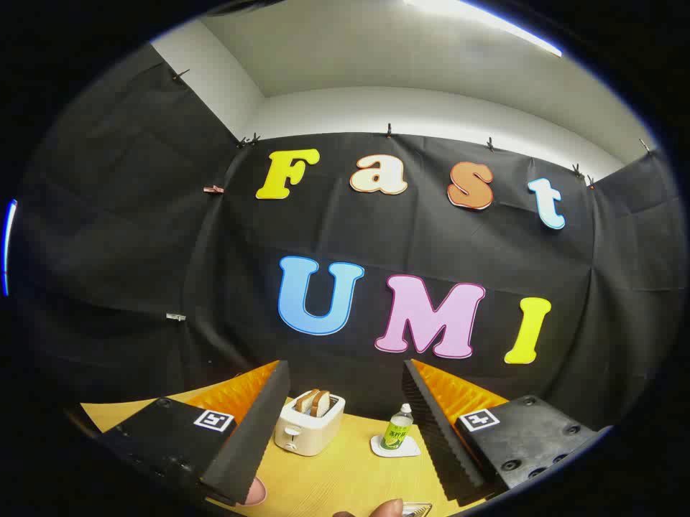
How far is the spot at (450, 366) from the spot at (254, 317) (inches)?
32 in

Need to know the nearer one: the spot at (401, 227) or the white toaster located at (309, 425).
the white toaster located at (309, 425)

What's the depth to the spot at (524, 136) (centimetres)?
96 cm

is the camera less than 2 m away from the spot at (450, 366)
yes

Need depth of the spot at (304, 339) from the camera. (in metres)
0.85 m

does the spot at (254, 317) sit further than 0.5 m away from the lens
yes

